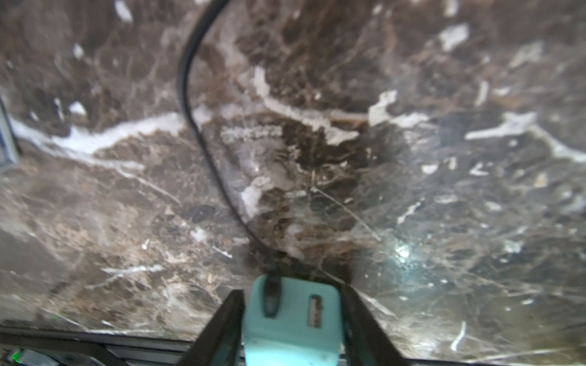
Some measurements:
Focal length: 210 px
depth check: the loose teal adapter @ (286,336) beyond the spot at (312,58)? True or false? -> true
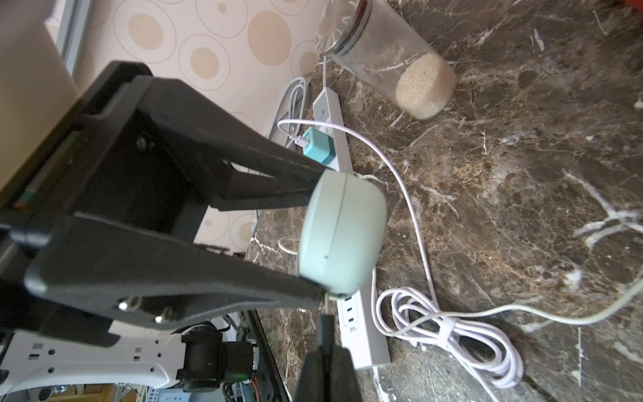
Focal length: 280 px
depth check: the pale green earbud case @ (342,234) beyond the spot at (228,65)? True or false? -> false
